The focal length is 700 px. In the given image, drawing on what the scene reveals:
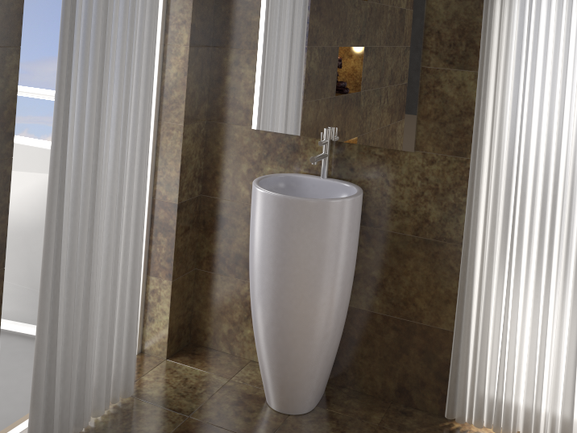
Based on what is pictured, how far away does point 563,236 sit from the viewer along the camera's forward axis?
110 inches

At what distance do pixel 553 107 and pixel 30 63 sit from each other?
7.78 feet

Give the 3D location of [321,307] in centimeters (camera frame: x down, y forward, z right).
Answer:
(34, 289, 13)

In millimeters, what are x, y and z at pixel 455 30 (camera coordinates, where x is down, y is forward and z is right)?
(-746, 2775, 691)

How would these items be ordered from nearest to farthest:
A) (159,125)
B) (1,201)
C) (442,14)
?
(1,201) < (442,14) < (159,125)

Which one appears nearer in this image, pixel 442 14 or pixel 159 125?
pixel 442 14

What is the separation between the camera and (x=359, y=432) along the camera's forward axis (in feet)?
9.91

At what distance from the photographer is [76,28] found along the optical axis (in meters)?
2.34

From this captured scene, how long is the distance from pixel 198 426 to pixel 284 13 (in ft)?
5.60

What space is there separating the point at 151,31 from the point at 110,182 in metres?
0.61

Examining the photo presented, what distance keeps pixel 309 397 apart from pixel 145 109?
1329 mm

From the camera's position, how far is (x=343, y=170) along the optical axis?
3.12 meters

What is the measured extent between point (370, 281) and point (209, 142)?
98cm

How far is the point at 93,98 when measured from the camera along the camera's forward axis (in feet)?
8.15

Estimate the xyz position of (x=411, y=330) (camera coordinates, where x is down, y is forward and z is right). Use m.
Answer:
(0.46, 3.15, 0.52)

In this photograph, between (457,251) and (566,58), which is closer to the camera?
(566,58)

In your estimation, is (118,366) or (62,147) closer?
(62,147)

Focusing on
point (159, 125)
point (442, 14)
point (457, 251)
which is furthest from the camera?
point (159, 125)

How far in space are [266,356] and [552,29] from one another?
1.72 metres

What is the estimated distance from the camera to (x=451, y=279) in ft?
9.93

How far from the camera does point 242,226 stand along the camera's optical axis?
3384mm

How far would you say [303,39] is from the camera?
10.00 ft

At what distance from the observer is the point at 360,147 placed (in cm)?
306
